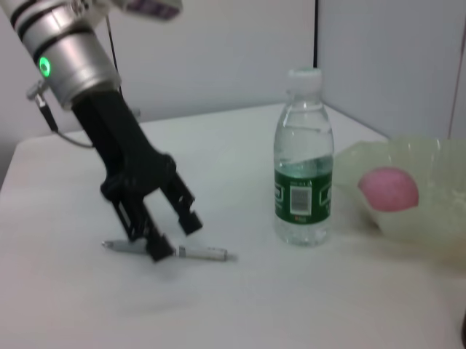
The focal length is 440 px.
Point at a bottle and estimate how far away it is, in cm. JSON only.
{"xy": [303, 147], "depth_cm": 42.2}
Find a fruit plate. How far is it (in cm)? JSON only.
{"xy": [434, 225], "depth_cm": 41.7}
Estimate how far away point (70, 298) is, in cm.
41.3
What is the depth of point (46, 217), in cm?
55.4
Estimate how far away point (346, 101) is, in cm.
86.1
